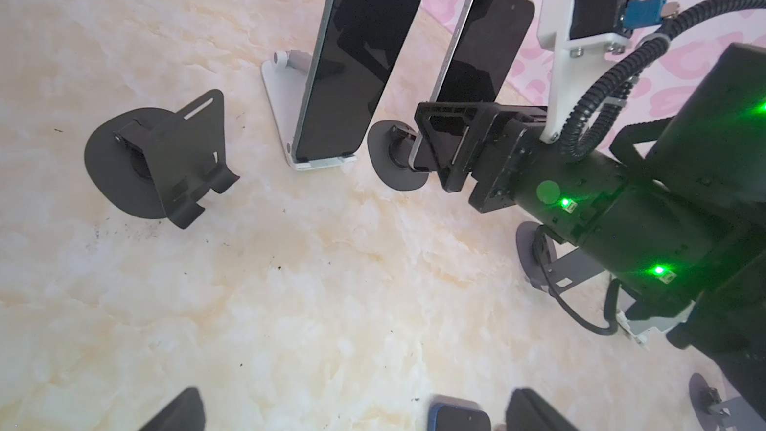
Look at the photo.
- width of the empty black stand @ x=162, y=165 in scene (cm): 9.3
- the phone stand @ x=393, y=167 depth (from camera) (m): 0.368
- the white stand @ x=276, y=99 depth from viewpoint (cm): 31.5
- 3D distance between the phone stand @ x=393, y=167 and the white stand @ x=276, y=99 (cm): 14.1
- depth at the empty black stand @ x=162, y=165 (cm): 19.2
